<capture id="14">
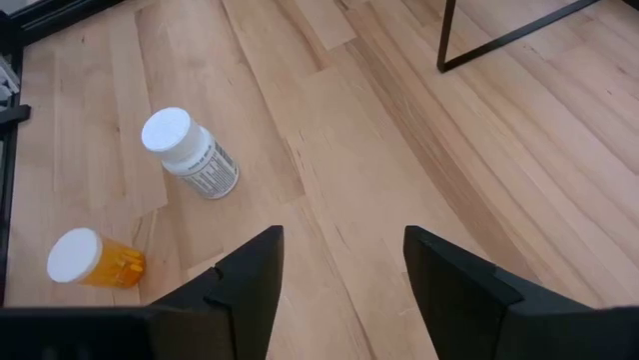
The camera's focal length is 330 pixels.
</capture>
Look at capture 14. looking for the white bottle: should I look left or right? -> left
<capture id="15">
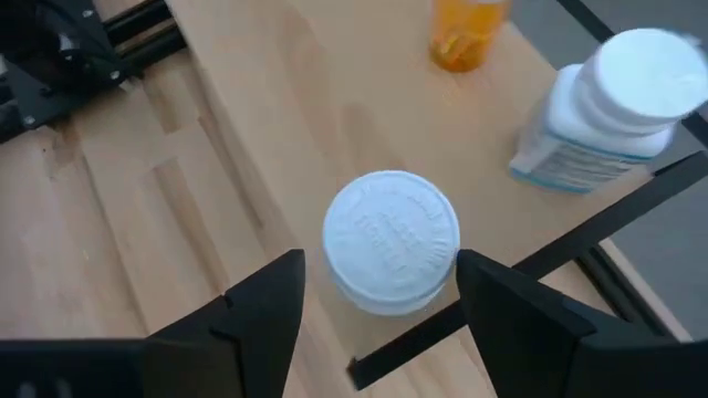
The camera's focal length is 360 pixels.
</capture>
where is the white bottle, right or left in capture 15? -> right
